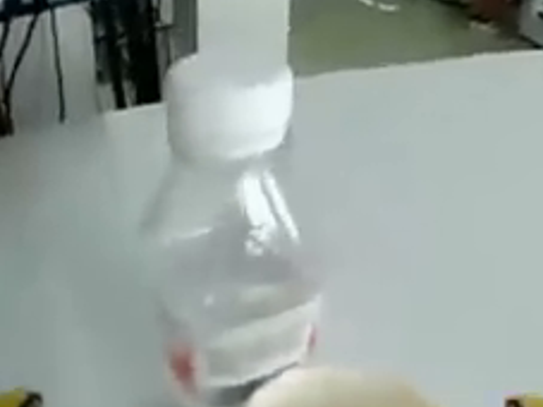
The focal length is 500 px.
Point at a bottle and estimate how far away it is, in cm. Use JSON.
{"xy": [235, 286], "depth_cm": 13.5}
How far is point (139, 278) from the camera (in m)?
0.301
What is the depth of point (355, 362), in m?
0.253
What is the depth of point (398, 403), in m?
0.152
